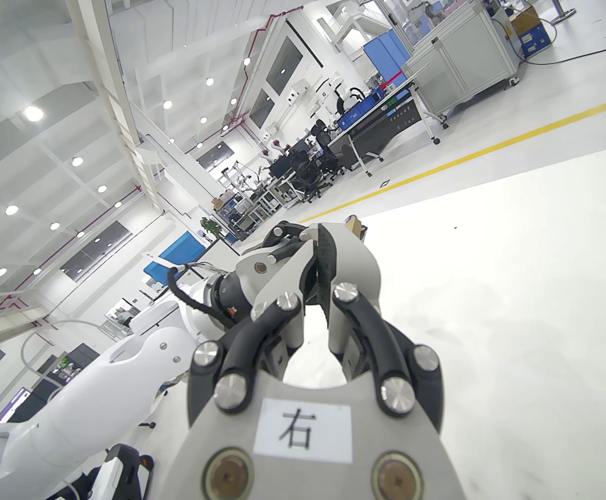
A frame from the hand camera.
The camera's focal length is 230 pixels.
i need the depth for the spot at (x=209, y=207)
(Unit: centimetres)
approximately 500.8 centimetres
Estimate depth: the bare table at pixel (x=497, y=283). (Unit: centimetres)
approximately 24.1 centimetres
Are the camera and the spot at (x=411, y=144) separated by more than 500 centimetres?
no
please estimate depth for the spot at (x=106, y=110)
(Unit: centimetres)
approximately 334.8 centimetres
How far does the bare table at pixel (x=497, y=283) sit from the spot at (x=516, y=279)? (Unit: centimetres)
approximately 1.8 centimetres
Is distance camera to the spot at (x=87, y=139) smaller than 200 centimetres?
no
